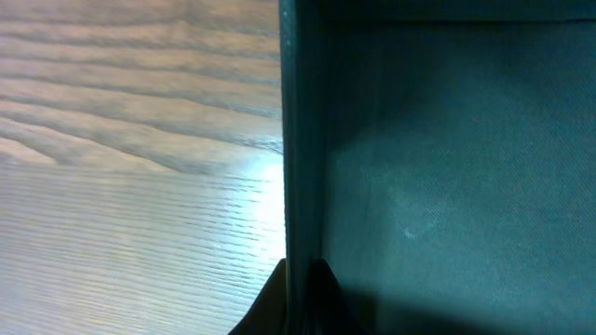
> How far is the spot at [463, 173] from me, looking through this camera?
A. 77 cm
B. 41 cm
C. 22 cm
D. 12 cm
D
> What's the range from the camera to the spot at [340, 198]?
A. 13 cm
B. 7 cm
A
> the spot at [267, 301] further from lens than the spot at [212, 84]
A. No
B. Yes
A
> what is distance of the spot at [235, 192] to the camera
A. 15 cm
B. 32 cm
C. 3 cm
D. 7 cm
A
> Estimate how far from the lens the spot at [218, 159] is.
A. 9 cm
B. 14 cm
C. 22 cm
B
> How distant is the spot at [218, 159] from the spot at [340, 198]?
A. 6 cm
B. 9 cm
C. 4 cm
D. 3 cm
A
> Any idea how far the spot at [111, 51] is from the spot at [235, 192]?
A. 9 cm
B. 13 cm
A
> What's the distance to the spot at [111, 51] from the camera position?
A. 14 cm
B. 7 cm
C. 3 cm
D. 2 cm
A
